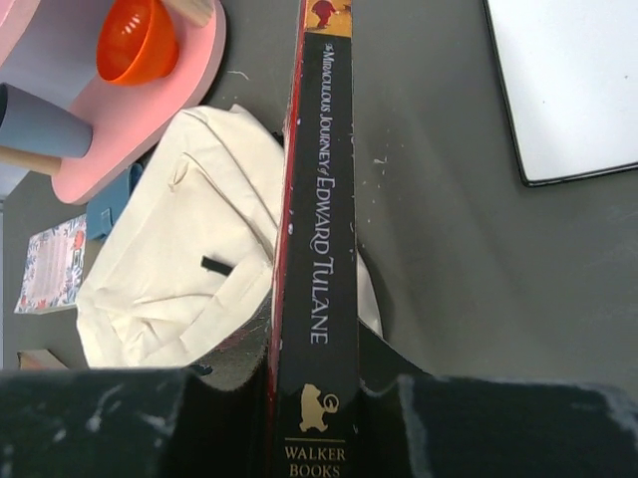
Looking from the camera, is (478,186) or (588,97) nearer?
(588,97)

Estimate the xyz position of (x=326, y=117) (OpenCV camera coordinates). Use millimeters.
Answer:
(2, -32, 100)

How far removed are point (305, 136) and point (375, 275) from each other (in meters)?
0.222

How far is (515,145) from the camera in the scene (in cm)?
24.3

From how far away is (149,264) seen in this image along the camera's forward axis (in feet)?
1.426

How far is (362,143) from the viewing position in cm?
33.1

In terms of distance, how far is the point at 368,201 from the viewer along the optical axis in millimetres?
320

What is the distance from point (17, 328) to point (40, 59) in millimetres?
451

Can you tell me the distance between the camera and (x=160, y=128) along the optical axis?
0.468 metres

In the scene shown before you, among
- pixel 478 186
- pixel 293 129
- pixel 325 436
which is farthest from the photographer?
pixel 478 186

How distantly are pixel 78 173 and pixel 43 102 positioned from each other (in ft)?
0.339

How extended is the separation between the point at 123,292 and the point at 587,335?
450mm

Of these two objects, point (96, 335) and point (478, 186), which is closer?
point (478, 186)

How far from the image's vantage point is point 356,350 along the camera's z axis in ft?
0.244

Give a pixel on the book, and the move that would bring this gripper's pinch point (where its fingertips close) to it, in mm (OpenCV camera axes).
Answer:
(317, 249), offset (3, -19, -66)

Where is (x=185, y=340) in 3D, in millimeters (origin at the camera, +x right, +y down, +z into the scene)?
(-129, 95, 376)

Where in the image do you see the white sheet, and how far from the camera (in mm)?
(567, 80), 237 mm

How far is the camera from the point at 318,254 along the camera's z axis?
0.082m

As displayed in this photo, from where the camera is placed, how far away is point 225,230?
0.367m
